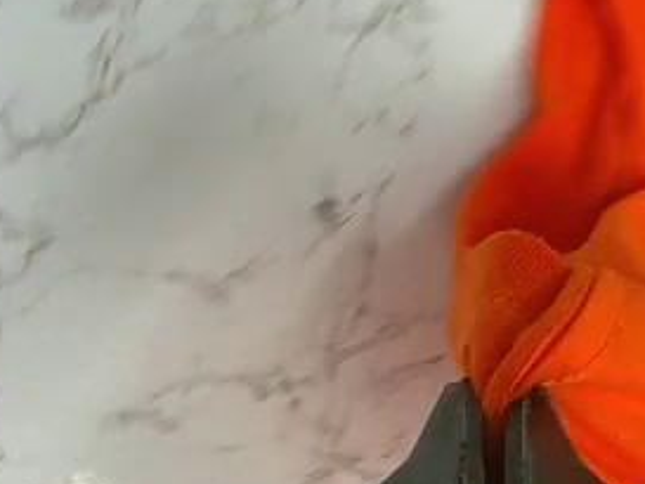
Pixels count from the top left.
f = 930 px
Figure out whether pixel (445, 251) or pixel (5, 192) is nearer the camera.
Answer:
pixel (5, 192)
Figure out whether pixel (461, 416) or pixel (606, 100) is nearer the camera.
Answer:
pixel (461, 416)
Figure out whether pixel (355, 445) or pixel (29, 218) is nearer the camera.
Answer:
pixel (29, 218)
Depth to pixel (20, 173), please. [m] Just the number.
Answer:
0.212
